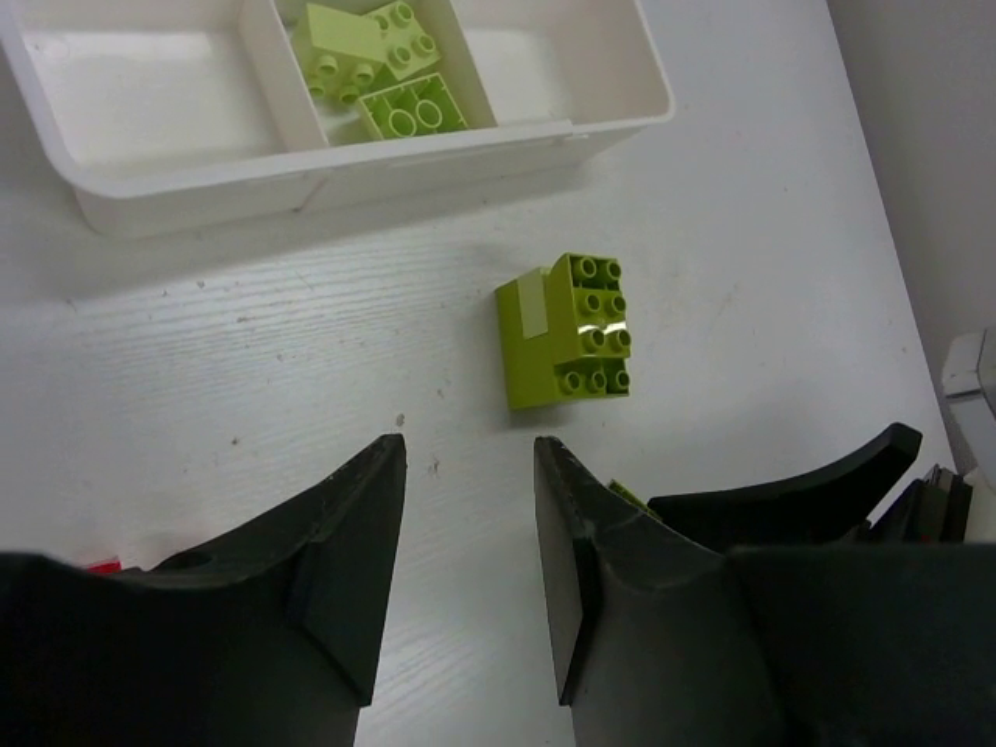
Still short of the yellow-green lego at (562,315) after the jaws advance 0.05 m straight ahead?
Yes.
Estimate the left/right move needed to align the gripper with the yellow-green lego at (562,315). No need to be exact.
0.03 m to the right.
